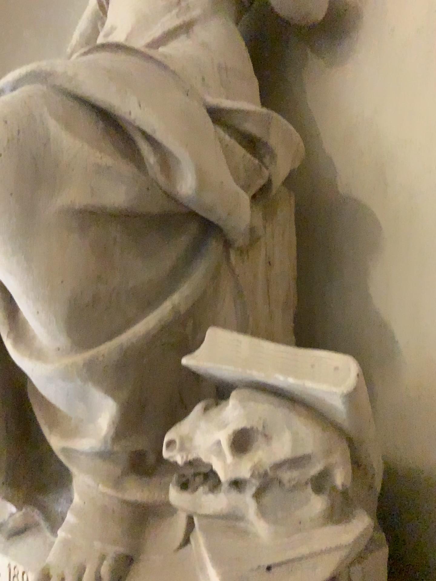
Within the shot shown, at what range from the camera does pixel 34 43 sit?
303cm

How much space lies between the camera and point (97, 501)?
3.85 feet

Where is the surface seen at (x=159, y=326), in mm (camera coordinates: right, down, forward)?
(-144, 91, 1171)

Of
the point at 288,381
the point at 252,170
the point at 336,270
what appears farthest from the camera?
the point at 336,270

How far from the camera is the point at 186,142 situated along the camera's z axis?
1.15m

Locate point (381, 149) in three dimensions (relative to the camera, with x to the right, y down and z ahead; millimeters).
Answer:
(553, -473, 1654)

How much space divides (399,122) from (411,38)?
0.89 feet

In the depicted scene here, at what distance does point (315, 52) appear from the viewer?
6.54ft

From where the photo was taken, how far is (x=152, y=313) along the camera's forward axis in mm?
1181

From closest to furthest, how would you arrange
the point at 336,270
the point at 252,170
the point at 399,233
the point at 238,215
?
the point at 238,215, the point at 252,170, the point at 399,233, the point at 336,270

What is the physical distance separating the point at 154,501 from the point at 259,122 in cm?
104

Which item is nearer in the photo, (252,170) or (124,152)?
(124,152)

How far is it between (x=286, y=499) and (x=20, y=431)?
746 mm

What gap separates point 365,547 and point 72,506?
2.36 feet

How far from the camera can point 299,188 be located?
2010mm

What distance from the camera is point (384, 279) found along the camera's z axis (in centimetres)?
162

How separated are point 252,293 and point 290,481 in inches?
25.0

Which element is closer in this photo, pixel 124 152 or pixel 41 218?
pixel 41 218

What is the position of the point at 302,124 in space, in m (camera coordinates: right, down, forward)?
(0.34, -0.68, 2.02)

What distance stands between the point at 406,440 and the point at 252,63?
1.75m

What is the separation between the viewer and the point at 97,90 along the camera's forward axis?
107 centimetres

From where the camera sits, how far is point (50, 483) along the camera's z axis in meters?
1.39
